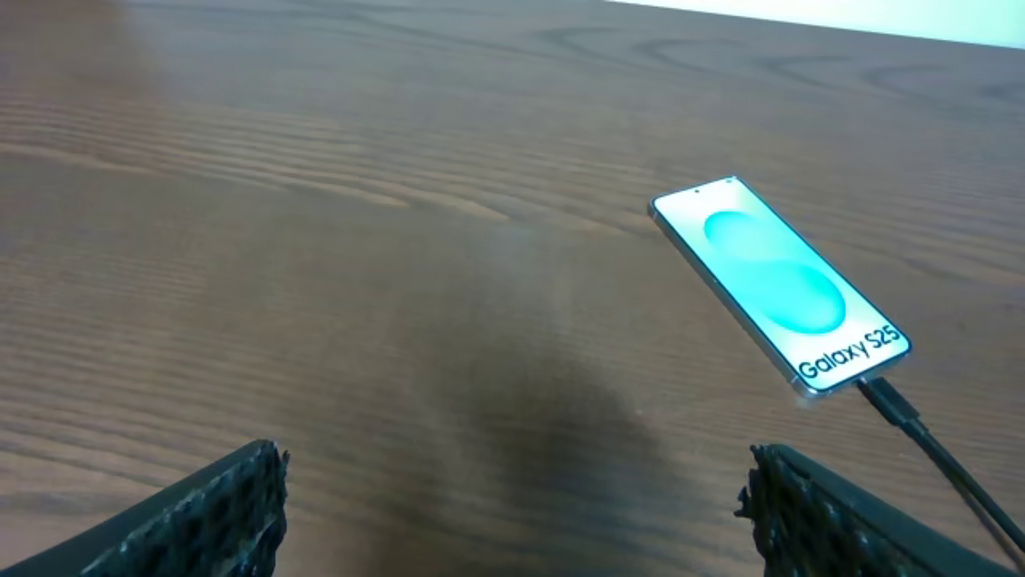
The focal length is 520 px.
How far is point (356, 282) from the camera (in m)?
0.274
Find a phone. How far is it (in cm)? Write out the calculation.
Position in the image: (824, 334)
Endpoints: (680, 191), (866, 377)
Apparent size = √((866 − 680)² + (377 − 191)²) = 263 px
Actual size ≈ 14.4 cm
Distance from the camera = focal length × actual size / apparent size = 520 × 14.4 / 263 = 28.5 cm
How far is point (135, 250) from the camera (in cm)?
27.8
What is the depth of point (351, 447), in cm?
21.7
